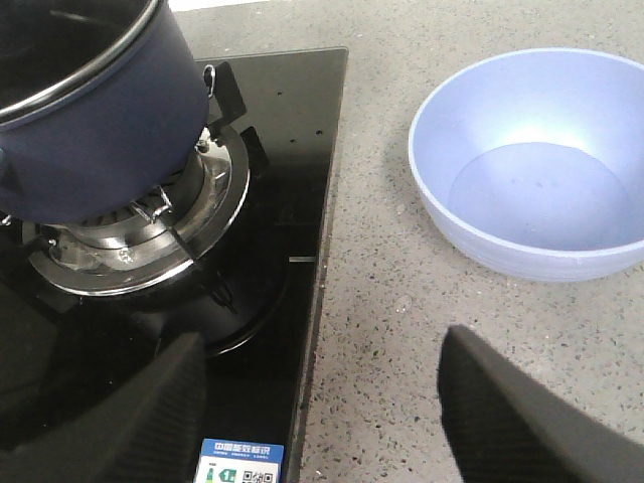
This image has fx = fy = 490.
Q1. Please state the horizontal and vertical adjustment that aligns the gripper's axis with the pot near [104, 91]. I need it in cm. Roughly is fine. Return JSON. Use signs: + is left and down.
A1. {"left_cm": 11, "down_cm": -5}

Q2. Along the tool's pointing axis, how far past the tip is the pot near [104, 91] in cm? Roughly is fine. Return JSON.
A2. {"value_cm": 16}

